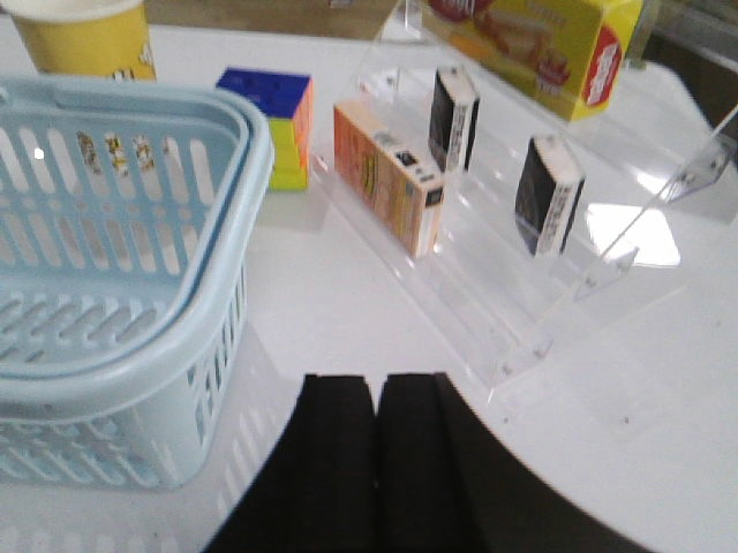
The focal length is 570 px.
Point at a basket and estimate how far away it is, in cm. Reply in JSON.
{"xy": [134, 181], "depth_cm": 39.7}
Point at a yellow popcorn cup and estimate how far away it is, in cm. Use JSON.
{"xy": [77, 37], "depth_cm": 46.7}
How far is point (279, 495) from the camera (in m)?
0.074
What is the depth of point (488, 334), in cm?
46.5
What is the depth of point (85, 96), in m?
0.359
